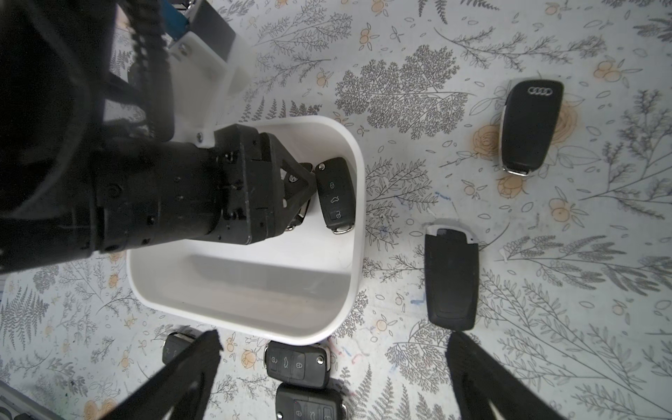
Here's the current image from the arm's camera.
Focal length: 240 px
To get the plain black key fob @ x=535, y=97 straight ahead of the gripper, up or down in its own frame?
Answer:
Up
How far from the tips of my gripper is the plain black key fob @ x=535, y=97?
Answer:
22.1 centimetres
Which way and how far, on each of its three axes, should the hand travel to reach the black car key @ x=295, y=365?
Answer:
Left by 3.6 centimetres, down by 13.0 centimetres and forward by 7.3 centimetres
